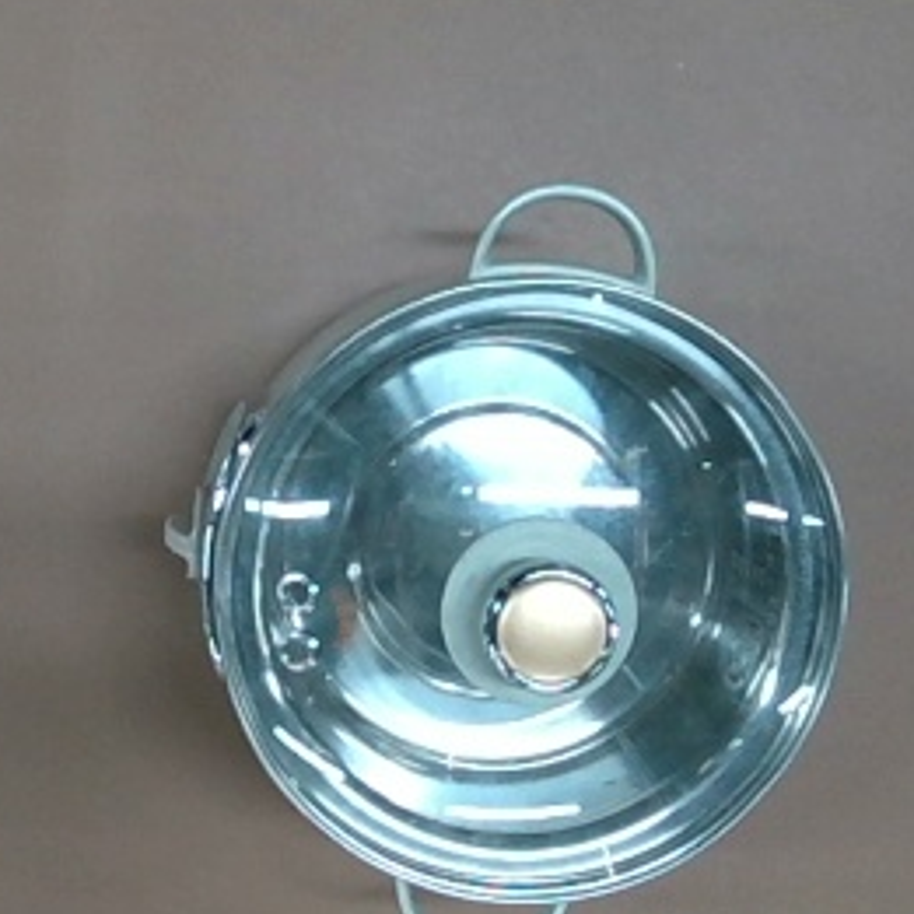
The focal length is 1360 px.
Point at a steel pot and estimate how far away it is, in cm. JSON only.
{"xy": [516, 551], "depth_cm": 47.7}
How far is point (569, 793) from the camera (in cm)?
56.2
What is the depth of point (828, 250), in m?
0.631
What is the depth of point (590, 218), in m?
0.621
